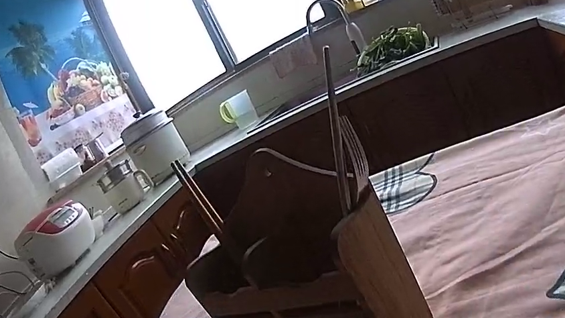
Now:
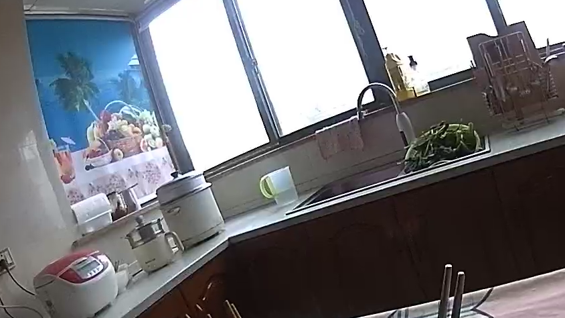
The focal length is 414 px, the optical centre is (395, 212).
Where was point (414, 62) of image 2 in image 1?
out of view
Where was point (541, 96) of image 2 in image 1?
out of view
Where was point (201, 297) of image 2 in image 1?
[174, 226]
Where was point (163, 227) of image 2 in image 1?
[131, 167]
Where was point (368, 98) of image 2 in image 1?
[317, 14]
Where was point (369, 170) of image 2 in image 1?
[324, 83]
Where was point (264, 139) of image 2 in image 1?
[221, 69]
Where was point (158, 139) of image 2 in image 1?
[118, 88]
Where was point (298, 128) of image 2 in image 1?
[252, 53]
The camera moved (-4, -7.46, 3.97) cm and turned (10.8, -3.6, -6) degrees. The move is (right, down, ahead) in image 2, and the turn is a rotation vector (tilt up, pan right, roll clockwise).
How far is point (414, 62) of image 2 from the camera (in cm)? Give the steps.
In image 1: out of view, so can't triangulate
Depth by eye ≈ 185.2 cm
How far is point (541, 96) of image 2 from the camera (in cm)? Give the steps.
In image 1: out of view, so can't triangulate
Depth by eye ≈ 154.1 cm
